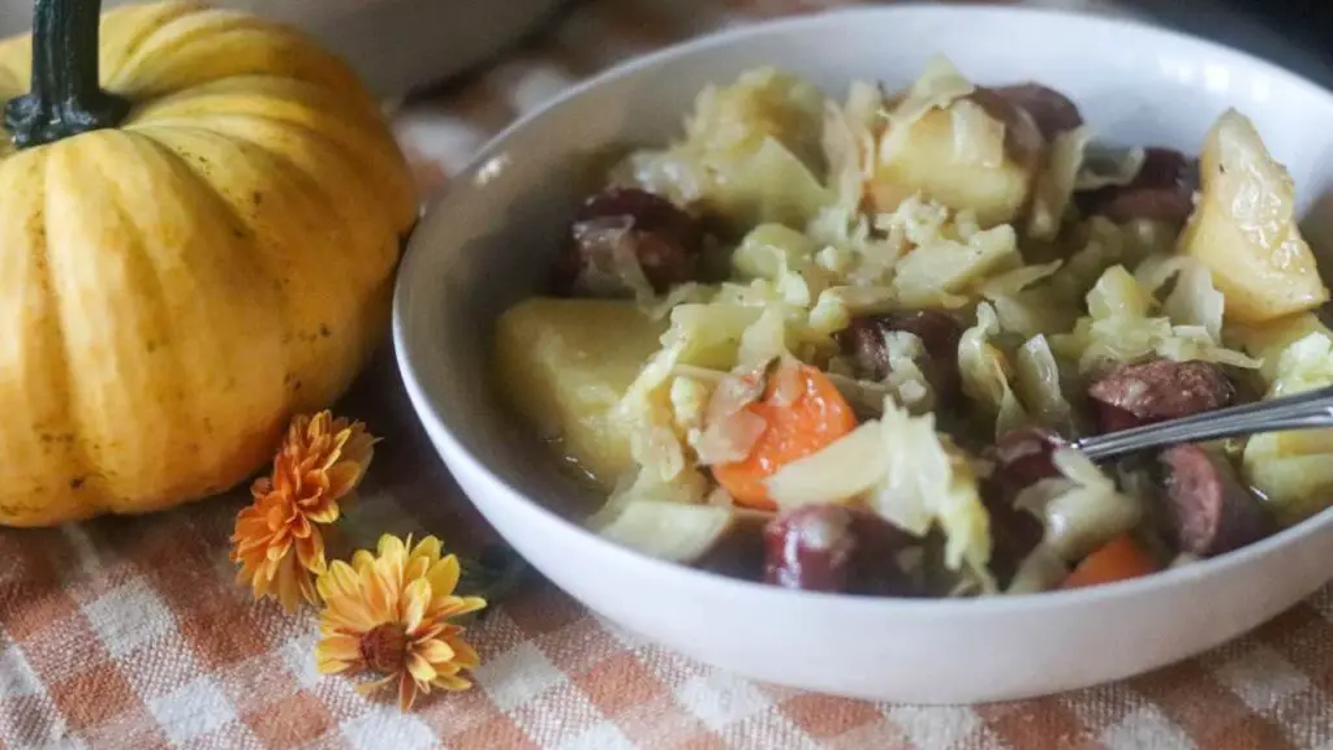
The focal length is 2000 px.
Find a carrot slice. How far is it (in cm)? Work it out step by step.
Pixel: (786, 431)
Opposite edges: (733, 496), (828, 379)
Size in pixels = sqrt((828 - 733)^2 + (496 - 379)^2) = 151 px
Actual size ≈ 2.9 cm
Depth = focal length * actual size / size in pixels = 2000 * 2.9 / 151 = 38.4 cm
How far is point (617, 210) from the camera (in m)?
0.448
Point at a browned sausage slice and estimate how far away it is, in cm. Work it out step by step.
Pixel: (630, 238)
Opposite edges: (556, 261), (702, 228)
Size in pixels = sqrt((702 - 556)^2 + (261 - 228)^2) = 150 px
Actual size ≈ 3.3 cm
Depth = focal length * actual size / size in pixels = 2000 * 3.3 / 150 = 44.0 cm
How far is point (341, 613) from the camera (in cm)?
39.1
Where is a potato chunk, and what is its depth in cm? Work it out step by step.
Pixel: (574, 373)
Opposite edges: (555, 300), (608, 487)
Size in pixels = sqrt((608 - 555)^2 + (487 - 300)^2) = 194 px
Actual size ≈ 4.1 cm
Depth = focal length * actual size / size in pixels = 2000 * 4.1 / 194 = 42.3 cm
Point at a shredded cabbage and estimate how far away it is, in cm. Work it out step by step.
Pixel: (898, 483)
Opposite edges: (806, 457), (989, 518)
Size in pixels = sqrt((989 - 806)^2 + (518 - 457)^2) = 193 px
Actual size ≈ 3.5 cm
Depth = focal length * actual size / size in pixels = 2000 * 3.5 / 193 = 36.3 cm
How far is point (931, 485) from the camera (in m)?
0.360
